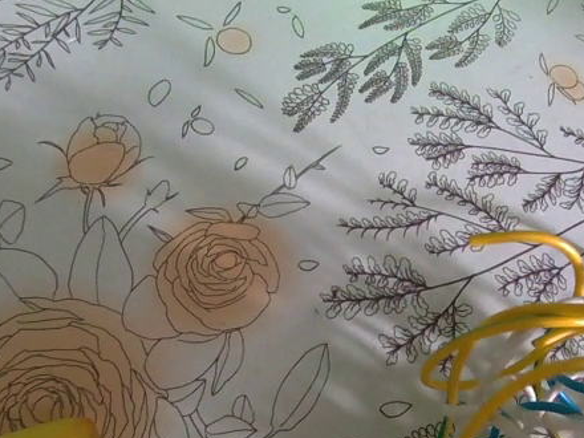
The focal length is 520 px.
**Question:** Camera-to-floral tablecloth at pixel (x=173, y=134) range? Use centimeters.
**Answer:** 12.8 centimeters.

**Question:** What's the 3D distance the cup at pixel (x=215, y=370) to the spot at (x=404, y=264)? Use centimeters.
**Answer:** I can't find the cup in this picture.

